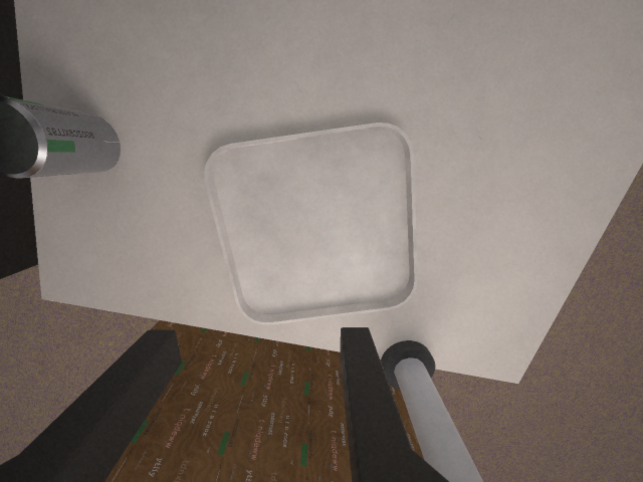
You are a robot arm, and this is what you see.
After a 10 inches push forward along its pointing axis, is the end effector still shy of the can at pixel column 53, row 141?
no
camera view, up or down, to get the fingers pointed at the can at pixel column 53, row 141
up
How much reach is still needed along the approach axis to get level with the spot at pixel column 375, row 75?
roughly 12.2 inches
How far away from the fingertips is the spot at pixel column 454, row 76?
roughly 15.6 inches
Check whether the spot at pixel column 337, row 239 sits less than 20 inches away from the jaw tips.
yes
